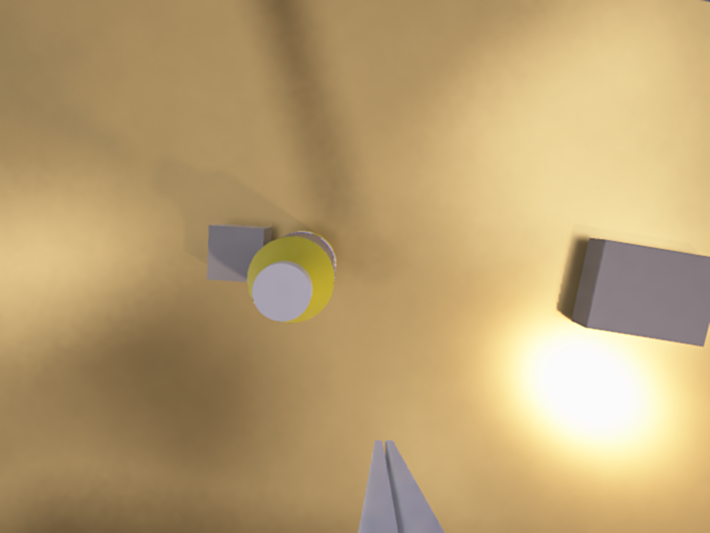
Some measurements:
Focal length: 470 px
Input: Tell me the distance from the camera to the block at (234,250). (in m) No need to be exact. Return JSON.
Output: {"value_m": 0.34}
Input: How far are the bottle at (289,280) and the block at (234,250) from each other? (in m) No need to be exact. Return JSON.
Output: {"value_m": 0.11}
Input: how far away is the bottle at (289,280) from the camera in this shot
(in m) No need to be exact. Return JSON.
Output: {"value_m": 0.24}
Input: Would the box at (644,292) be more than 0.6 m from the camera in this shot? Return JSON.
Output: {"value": false}
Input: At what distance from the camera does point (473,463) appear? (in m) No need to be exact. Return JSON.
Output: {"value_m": 0.40}
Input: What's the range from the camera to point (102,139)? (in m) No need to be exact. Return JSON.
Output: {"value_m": 0.36}
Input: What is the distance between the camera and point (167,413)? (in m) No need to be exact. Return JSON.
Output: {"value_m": 0.39}
